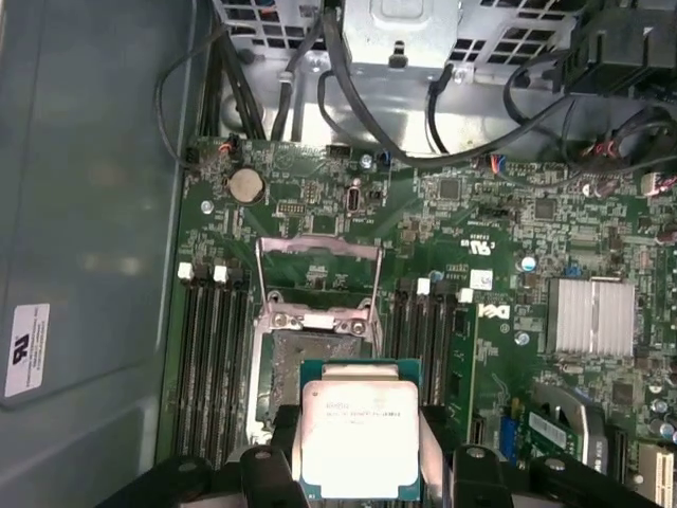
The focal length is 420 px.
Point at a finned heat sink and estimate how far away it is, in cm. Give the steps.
Pixel: (591, 315)
Opposite edges: (548, 316), (633, 319)
Size in the image = sqrt((633 - 548)^2 + (319 - 316)^2) = 85 px
Actual size: about 4.7 cm
Depth = focal length * actual size / size in the image = 420 * 4.7 / 85 = 23.2 cm
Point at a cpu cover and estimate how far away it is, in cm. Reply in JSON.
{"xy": [318, 247], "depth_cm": 25.3}
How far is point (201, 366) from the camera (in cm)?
24.8
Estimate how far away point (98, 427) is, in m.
0.192
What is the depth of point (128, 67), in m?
0.187
